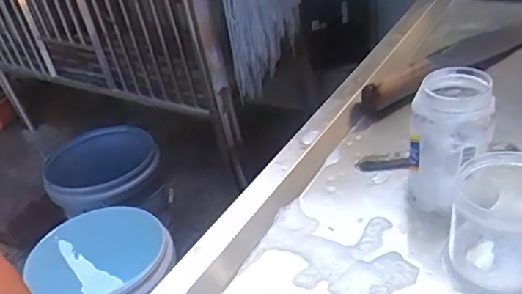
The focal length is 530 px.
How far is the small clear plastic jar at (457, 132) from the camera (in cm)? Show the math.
Edges: (456, 66), (444, 215)
Physical size: about 14.3 cm
Size in the image = sqrt((456 - 444)^2 + (215 - 66)^2) = 149 px
Depth = focal length * physical size / size in the image = 530 * 14.3 / 149 = 50.9 cm
